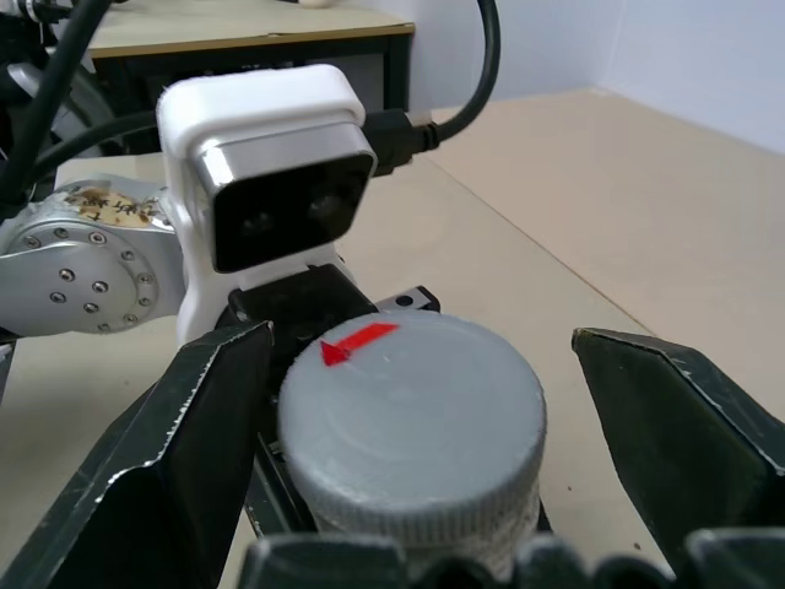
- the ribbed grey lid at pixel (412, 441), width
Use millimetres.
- About 42 millimetres.
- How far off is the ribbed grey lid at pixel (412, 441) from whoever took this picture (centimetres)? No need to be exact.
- Approximately 7 centimetres.
